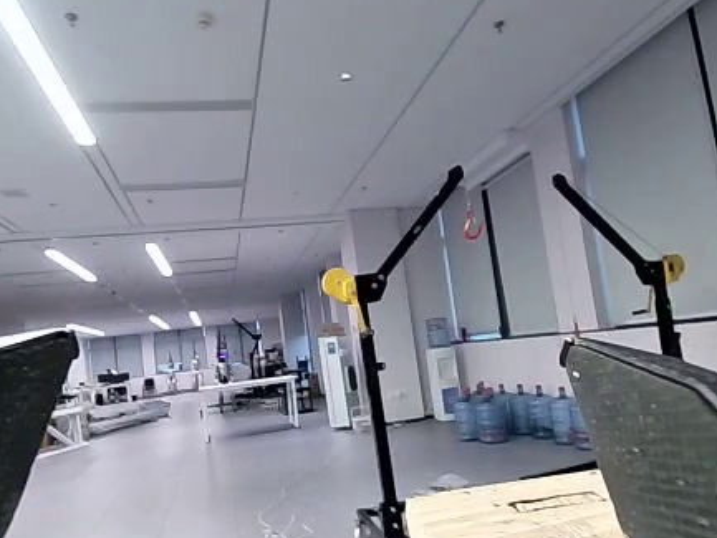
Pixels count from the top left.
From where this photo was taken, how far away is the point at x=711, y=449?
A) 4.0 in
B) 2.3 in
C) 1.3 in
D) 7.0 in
B
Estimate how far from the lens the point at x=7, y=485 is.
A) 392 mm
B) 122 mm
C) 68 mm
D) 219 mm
C
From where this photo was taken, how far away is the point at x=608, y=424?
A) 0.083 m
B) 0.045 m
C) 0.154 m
A
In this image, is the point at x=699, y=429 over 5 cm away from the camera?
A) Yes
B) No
A
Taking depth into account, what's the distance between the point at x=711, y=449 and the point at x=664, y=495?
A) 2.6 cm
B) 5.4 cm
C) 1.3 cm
C
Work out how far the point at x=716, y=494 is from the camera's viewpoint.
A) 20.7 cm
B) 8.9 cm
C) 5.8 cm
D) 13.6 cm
C
